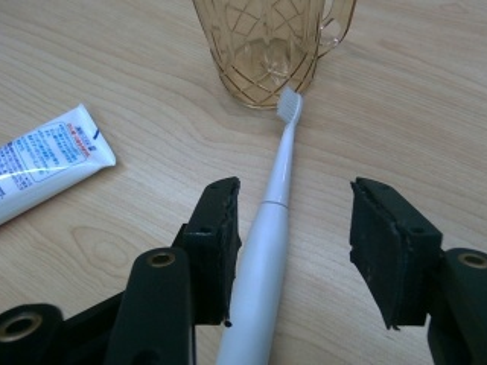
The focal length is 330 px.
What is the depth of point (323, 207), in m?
0.201
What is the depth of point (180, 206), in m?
0.209
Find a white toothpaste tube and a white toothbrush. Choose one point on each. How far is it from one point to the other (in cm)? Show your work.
White toothpaste tube: at (17, 178), depth ≈ 19.9 cm
White toothbrush: at (273, 221), depth ≈ 18.1 cm
Gap across the image ≈ 15.6 cm
Depth gap = 19.9 - 18.1 = 1.8 cm
Distance = √(gap across the image² + depth gap²) = √(15.6² + 1.8²) = 15.7 cm
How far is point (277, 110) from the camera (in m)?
0.223
